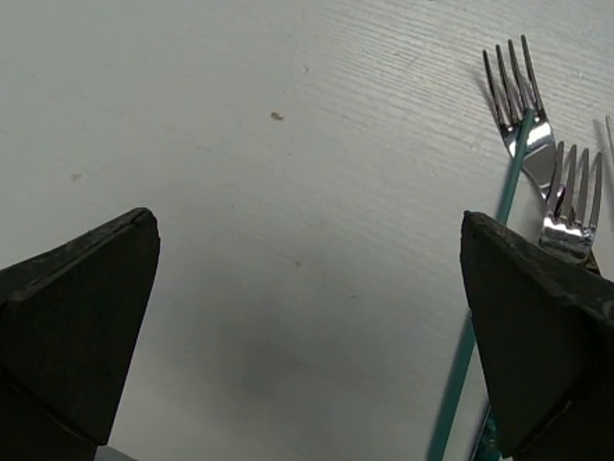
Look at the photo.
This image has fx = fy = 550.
What's the z-distance of the teal chopstick at <446, 414> from the camera? (Unit: cm) Number only.

28.0

Relative to my fingertips, how far to the side is the teal chopstick at <446, 414>? (Unit: cm) Number only. Count right as positive.

6.7

